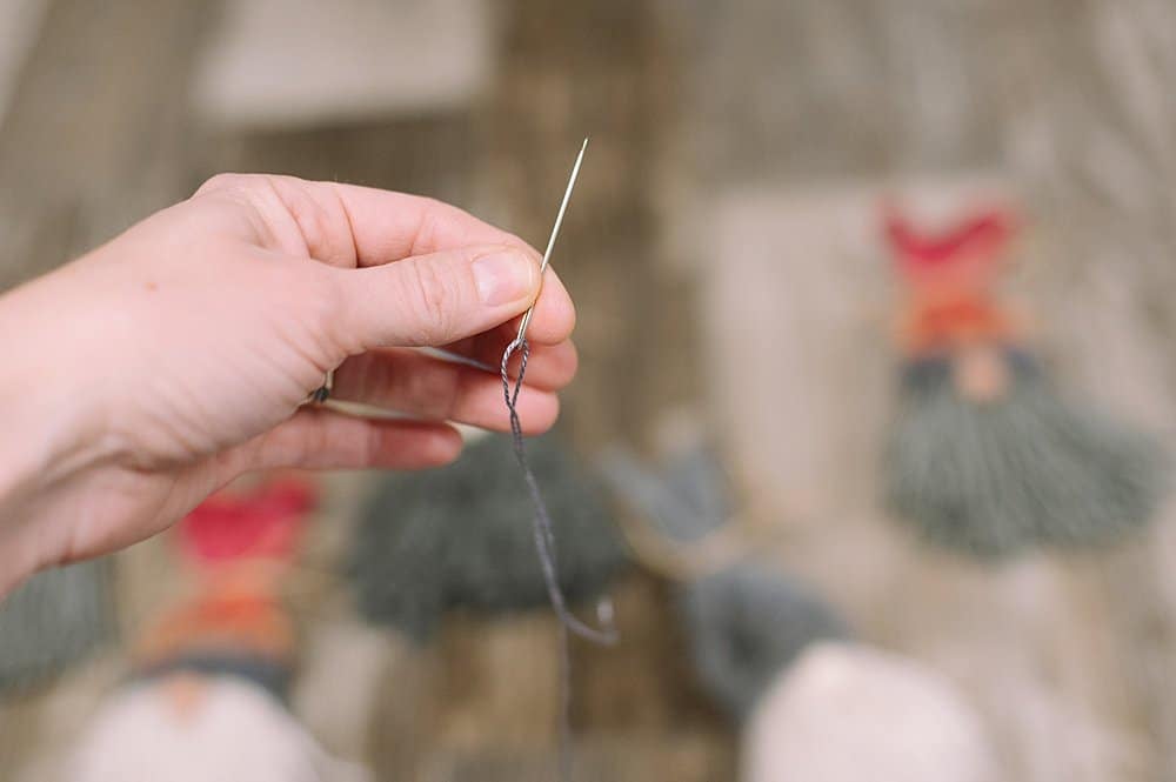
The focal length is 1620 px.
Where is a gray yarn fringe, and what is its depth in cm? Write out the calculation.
Location: (479, 539)
Endpoints: (349, 569), (606, 508)
Apparent span = √((606 − 349)² + (569 − 508)²) = 264 px
Real span ≈ 9.5 cm
Distance = focal length × real span ÷ apparent span = 1620 × 9.5 ÷ 264 = 58.3 cm
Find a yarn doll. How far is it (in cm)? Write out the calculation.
Location: (995, 413)
Endpoints: (889, 211), (1066, 545)
Apparent span = √((1066 − 889)² + (545 − 211)²) = 378 px
Real span ≈ 14.0 cm
Distance = focal length × real span ÷ apparent span = 1620 × 14.0 ÷ 378 = 60.0 cm
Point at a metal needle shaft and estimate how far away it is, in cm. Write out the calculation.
Location: (553, 236)
Endpoints: (520, 340), (586, 138)
Apparent span = √((586 − 520)² + (340 − 138)²) = 213 px
Real span ≈ 5.4 cm
Distance = focal length × real span ÷ apparent span = 1620 × 5.4 ÷ 213 = 41.1 cm
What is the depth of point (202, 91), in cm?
77.7
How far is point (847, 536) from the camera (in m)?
0.61
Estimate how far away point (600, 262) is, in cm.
70.0
